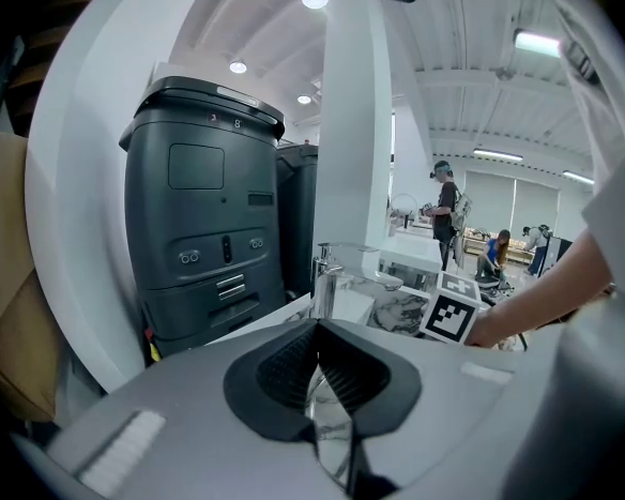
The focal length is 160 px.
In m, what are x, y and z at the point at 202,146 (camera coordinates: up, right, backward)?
(0.283, -0.307, -0.351)

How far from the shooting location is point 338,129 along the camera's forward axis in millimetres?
506

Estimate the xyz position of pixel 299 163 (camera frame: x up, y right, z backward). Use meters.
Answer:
(0.477, -0.077, -0.819)

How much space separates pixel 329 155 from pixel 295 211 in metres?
0.401

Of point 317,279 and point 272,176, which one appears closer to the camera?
point 317,279

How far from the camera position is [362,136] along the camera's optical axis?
457 mm

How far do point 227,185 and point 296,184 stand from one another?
488 mm

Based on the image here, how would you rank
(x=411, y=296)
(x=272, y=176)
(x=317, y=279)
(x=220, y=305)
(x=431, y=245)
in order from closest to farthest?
(x=317, y=279) < (x=411, y=296) < (x=220, y=305) < (x=272, y=176) < (x=431, y=245)

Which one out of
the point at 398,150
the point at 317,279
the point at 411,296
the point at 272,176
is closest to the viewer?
the point at 317,279

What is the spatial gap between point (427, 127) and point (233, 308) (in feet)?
12.938

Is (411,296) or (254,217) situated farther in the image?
(254,217)

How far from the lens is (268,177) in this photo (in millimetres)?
555

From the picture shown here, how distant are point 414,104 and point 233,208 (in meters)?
2.934

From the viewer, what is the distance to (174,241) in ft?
1.194

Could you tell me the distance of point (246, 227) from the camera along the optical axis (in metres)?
0.530

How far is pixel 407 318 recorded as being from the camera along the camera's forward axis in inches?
14.58

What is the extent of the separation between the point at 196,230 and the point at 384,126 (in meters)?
0.722

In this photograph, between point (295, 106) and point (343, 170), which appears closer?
point (343, 170)

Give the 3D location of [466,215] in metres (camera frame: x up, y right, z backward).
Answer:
(0.368, 1.714, -1.354)

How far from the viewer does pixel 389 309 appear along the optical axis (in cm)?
40.2

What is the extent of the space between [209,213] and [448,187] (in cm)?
214.4

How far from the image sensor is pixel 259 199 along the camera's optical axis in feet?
1.795

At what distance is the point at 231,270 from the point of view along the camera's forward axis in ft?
1.682
